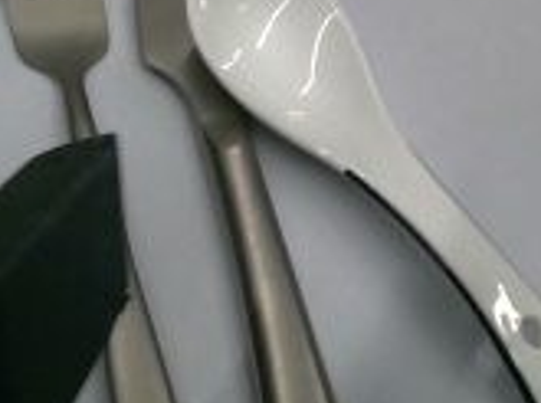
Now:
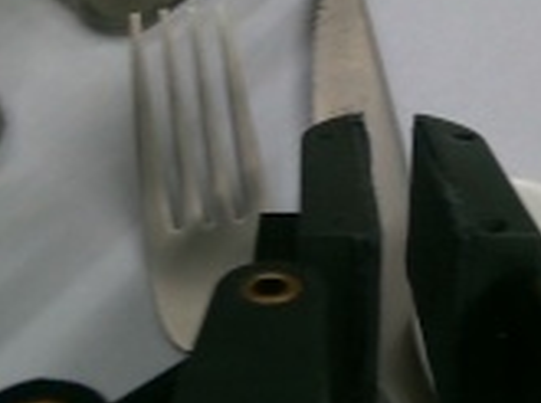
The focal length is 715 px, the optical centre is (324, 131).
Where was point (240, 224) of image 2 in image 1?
out of view
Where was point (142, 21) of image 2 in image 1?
out of view
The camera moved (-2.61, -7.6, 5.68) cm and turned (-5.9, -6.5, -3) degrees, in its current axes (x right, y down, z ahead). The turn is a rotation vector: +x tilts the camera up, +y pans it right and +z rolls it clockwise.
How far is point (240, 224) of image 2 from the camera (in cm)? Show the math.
Same point in image 1: out of view, so can't triangulate
Estimated depth ≈ 13.5 cm
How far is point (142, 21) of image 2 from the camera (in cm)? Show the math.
Same point in image 1: out of view, so can't triangulate
Estimated depth ≈ 15.9 cm
